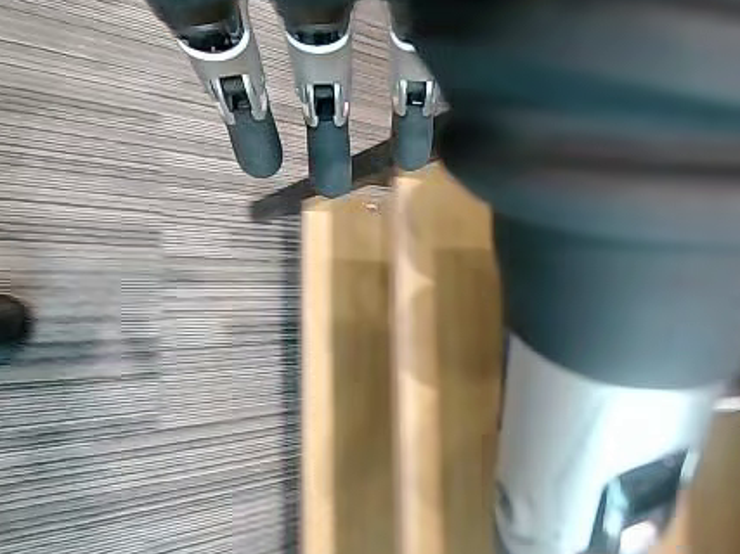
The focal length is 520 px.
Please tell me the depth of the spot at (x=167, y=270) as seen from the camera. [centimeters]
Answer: 57.3 centimeters.
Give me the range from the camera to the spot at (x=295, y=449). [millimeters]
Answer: 665 millimeters.
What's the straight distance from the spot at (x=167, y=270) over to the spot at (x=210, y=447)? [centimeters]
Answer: Just about 20.8 centimeters.
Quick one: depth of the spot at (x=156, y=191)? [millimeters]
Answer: Around 567 millimeters.
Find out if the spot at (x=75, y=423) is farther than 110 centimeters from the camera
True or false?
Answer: False.
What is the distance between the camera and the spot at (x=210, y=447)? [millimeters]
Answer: The camera is 601 millimeters from the spot at (x=210, y=447).
